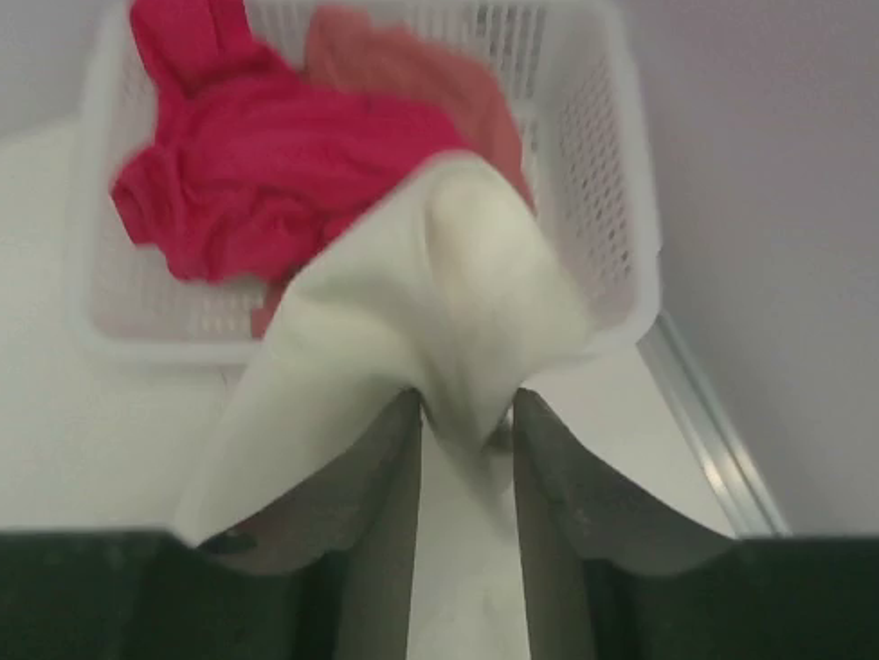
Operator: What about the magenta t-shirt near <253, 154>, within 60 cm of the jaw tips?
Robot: Yes.
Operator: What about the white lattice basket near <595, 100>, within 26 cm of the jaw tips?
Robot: No.
